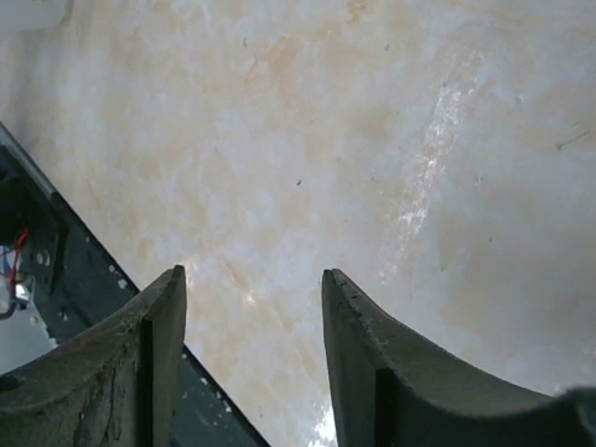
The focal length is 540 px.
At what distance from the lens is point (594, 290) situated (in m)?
0.161

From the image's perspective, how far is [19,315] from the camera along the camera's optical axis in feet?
1.742

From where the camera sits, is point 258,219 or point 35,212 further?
point 35,212

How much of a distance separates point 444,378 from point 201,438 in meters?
0.266

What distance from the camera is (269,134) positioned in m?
0.256

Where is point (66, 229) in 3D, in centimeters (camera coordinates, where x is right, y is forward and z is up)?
(-19.4, 43.8, -0.5)

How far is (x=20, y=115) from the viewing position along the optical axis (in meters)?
0.517

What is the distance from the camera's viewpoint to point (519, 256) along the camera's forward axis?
17.6 cm

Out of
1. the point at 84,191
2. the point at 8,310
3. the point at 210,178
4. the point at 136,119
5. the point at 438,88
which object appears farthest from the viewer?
the point at 8,310

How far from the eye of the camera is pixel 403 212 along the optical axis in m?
0.206

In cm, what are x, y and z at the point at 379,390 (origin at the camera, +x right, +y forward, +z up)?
(1.2, 7.9, -2.4)

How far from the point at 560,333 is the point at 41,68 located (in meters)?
0.464

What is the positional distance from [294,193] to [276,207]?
1.4cm

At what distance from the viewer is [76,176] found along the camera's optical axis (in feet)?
1.395

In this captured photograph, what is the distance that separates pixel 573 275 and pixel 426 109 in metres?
0.074

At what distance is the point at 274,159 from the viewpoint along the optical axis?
25.5 centimetres

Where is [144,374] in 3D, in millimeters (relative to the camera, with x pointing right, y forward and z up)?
(-27, 92, -26)

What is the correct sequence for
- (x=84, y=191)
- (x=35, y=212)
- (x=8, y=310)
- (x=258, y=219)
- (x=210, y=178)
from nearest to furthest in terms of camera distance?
(x=258, y=219), (x=210, y=178), (x=84, y=191), (x=35, y=212), (x=8, y=310)

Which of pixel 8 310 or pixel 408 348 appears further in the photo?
pixel 8 310

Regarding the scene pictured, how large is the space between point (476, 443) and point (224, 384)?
263 mm

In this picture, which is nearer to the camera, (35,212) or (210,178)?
(210,178)

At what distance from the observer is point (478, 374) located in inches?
3.27

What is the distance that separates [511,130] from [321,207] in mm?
87
